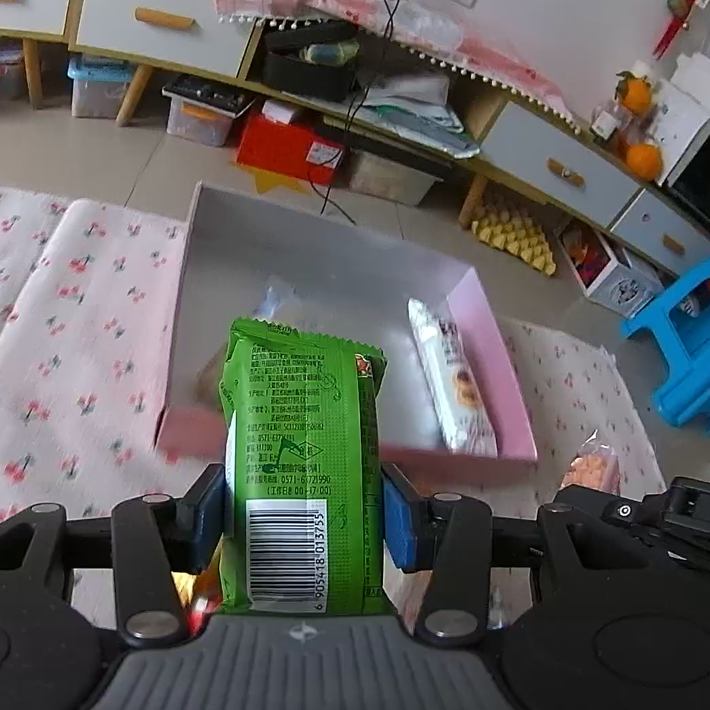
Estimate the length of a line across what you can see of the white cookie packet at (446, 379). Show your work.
Actual span ≈ 3.5 cm
Edges: (427, 385), (472, 372)
Span in the image = sqrt((472 - 427)^2 + (385 - 372)^2) = 47 px
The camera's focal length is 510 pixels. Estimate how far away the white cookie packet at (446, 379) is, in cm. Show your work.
Distance = focal length * actual span / span in the image = 510 * 3.5 / 47 = 38.0 cm
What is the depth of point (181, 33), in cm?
84.2
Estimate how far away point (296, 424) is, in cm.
12.5
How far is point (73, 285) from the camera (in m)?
0.32
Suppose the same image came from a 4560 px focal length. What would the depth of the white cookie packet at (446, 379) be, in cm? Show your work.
Distance = focal length * actual span / span in the image = 4560 * 3.5 / 47 = 339.6 cm
